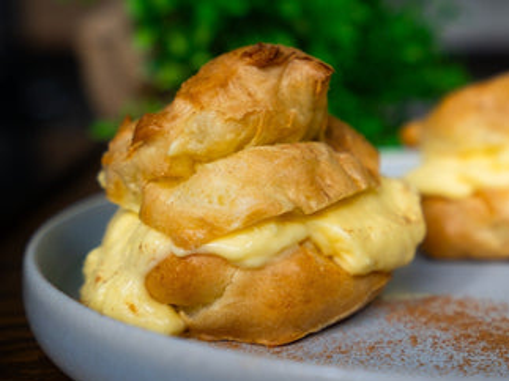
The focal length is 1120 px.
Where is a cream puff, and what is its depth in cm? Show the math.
Position in the image: (248, 208)
Edge pixels: (87, 258), (405, 183)
Apparent size = √((405 - 87)² + (258 - 183)²) = 327 px
Physical size ≈ 6.8 cm
Distance = focal length × physical size / apparent size = 1120 × 6.8 / 327 = 23.3 cm
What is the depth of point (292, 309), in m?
0.23
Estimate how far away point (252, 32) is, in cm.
41.7
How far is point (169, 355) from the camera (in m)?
0.20
